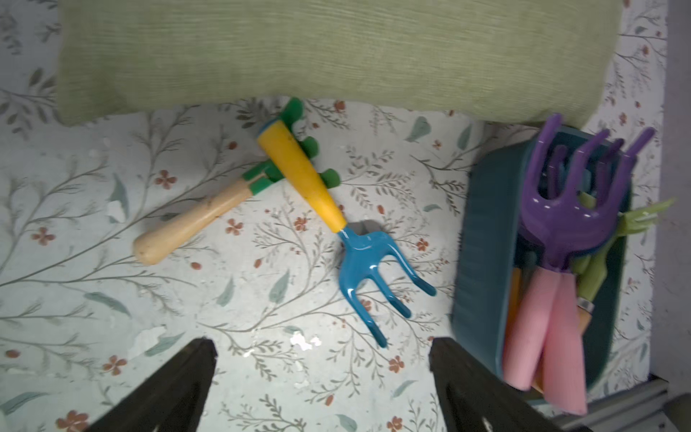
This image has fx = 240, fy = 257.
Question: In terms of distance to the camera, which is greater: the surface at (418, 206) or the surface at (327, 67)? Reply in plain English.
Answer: The surface at (418, 206) is further.

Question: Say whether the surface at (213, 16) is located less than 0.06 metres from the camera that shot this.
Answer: No

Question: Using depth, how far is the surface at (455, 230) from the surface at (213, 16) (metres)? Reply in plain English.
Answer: Roughly 0.272 metres.

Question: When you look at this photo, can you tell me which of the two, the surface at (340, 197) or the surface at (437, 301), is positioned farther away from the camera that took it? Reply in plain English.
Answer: Looks like the surface at (437, 301).

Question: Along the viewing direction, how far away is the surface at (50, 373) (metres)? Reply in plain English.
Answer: Somewhere near 0.178 metres.

